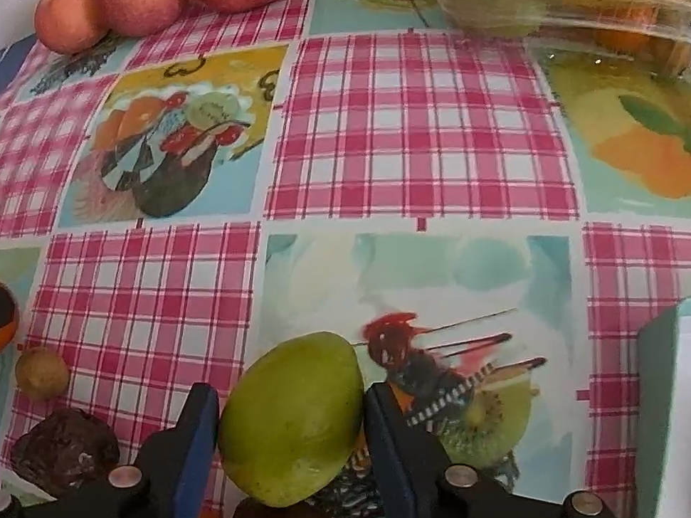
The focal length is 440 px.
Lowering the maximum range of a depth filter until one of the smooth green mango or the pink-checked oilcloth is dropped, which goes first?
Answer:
The pink-checked oilcloth.
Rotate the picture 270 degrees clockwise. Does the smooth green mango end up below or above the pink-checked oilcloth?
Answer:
Below.
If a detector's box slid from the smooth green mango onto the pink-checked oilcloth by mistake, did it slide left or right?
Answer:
Right.
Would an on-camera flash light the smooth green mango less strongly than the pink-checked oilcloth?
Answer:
No.
